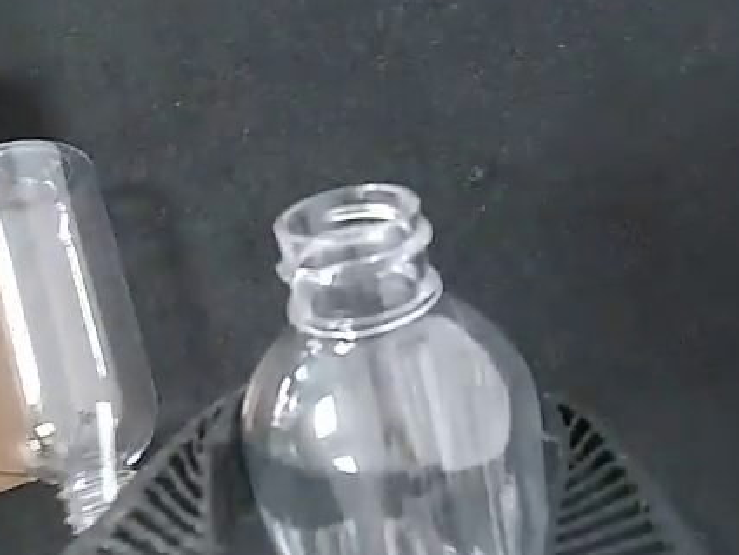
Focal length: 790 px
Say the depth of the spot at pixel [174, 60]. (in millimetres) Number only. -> 272
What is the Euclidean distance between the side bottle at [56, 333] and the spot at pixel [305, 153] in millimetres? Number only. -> 91
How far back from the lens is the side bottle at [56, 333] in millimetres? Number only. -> 219
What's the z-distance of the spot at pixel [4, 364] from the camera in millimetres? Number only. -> 222
